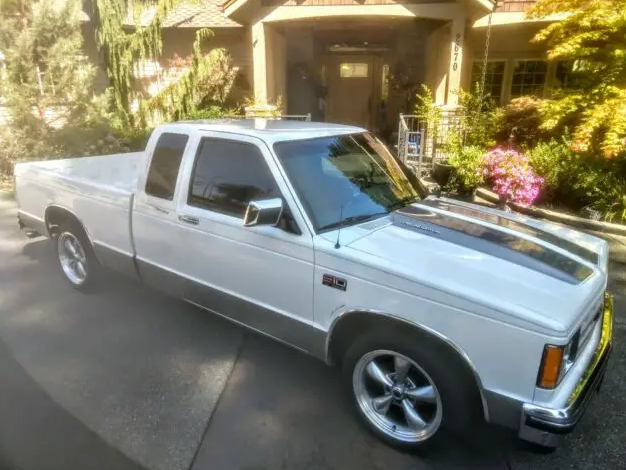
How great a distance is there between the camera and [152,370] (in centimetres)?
357

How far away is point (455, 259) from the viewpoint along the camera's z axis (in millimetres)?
2627

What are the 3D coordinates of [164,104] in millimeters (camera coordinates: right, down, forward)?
(-4278, -3747, 12846)

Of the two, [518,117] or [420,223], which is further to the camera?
[518,117]

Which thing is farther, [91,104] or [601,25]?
[91,104]

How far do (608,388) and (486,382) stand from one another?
1.75m

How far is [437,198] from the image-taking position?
12.8ft

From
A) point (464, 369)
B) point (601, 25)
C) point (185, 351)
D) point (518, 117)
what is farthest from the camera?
point (518, 117)

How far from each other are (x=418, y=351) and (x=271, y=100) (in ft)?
34.4

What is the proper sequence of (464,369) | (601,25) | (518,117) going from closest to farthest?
(464,369) < (601,25) < (518,117)

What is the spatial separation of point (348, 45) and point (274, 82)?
142 inches

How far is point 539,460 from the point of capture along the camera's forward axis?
2.72 metres

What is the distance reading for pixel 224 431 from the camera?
2945 mm

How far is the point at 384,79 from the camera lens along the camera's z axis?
14.8 meters

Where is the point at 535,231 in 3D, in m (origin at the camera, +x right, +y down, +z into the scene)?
(1.63, -0.03, 3.27)

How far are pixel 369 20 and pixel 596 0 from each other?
5.85m

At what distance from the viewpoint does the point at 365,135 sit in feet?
12.7

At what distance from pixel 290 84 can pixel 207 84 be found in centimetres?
287

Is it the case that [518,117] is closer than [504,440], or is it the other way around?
[504,440]

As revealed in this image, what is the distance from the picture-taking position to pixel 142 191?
388 centimetres

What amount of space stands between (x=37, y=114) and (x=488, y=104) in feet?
34.5

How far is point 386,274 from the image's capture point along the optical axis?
2.53 m

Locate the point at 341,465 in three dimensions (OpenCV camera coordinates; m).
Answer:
(0.17, 1.37, 2.67)
